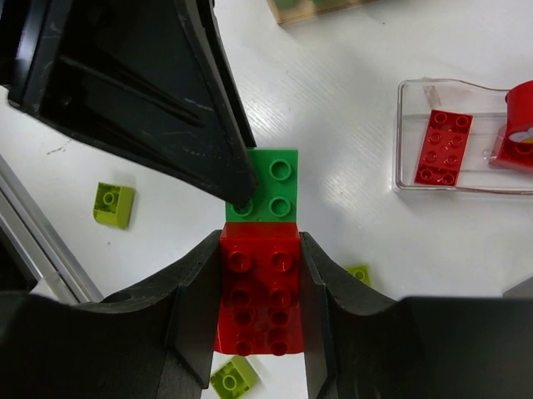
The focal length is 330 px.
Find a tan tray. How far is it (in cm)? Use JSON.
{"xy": [300, 15], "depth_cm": 32.3}
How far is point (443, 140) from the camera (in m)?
0.265
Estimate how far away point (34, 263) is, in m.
0.386
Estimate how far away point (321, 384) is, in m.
0.075
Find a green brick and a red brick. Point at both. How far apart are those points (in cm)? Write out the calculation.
Green brick: pixel (274, 195), depth ≈ 14.0 cm
Red brick: pixel (260, 300), depth ≈ 13.3 cm
Offset in the image plane ≈ 4.3 cm
Depth offset = 14.0 - 13.3 = 0.7 cm
Total distance = √(offset in the image plane² + depth offset²) = √(4.3² + 0.7²) = 4.4 cm
